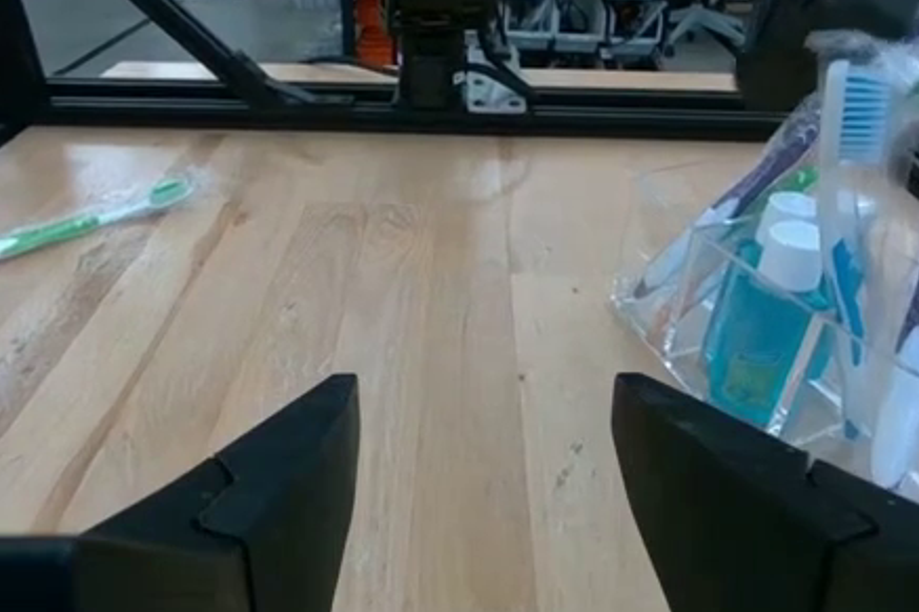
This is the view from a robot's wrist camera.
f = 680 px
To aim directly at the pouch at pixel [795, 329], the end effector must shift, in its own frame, down.
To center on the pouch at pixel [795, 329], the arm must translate right.
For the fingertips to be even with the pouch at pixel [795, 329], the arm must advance 6.0 in.
